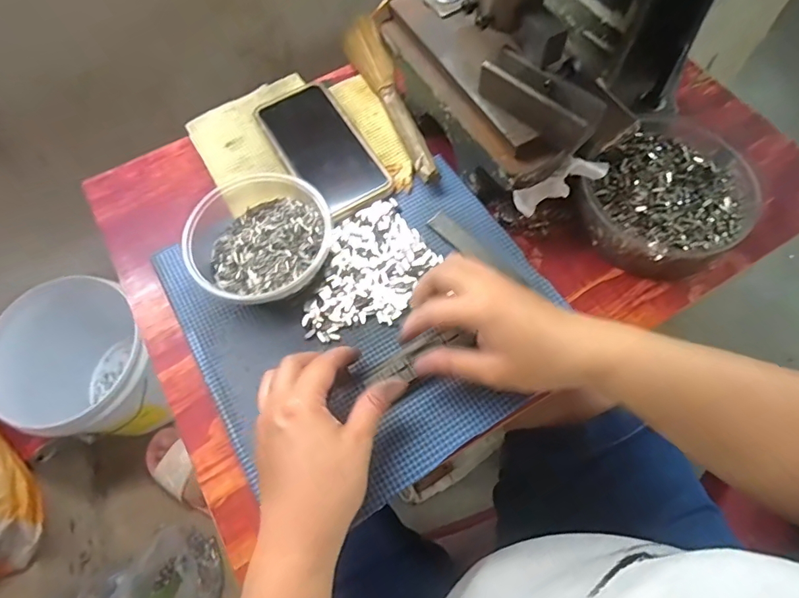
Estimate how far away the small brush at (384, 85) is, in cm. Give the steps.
Edge pixels: (354, 23), (426, 182)
True span across the line of sight ≈ 17.1 cm
Span in the image = √((426 − 354)² + (182 − 23)²) = 175 px
Focal length ≈ 470 px
Depth = focal length × true span ÷ span in the image = 470 × 17.1 ÷ 175 = 45.9 cm
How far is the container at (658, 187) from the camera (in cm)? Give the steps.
Edge pixels: (602, 256), (730, 144)
True span across the line of sight ≈ 14.3 cm
Span in the image = √((730 − 602)² + (256 − 144)²) = 170 px
Depth = focal length × true span ÷ span in the image = 470 × 14.3 ÷ 170 = 39.5 cm
